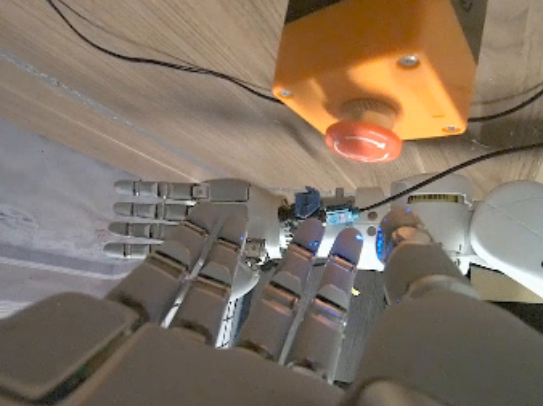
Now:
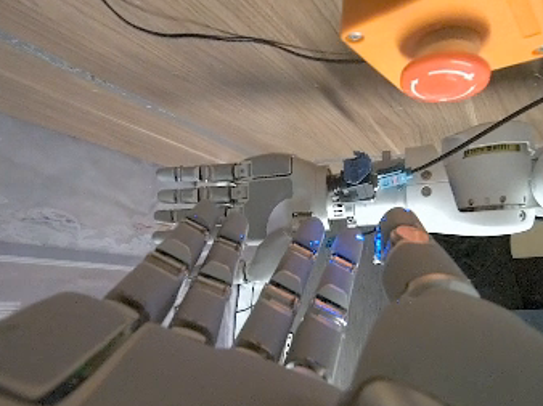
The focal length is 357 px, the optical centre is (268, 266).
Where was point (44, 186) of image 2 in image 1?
[3, 182]
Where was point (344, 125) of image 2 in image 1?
[306, 160]
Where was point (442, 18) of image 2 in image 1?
[358, 91]
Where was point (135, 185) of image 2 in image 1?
[102, 190]
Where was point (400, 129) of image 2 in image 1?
[357, 170]
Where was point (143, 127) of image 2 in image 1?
[112, 136]
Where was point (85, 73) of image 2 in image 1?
[51, 78]
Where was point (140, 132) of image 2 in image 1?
[109, 140]
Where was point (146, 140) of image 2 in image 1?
[116, 148]
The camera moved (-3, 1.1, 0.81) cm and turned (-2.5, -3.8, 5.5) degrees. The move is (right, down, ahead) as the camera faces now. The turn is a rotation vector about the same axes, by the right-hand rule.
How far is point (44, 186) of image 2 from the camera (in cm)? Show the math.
Match in image 1: (3, 182)
Lens distortion: small, but non-square pixels can throw off triangulation
Estimated depth ≈ 60.4 cm
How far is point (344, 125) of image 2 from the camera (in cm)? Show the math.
Match in image 1: (306, 160)
Lens distortion: small, but non-square pixels can throw off triangulation
Estimated depth ≈ 46.3 cm
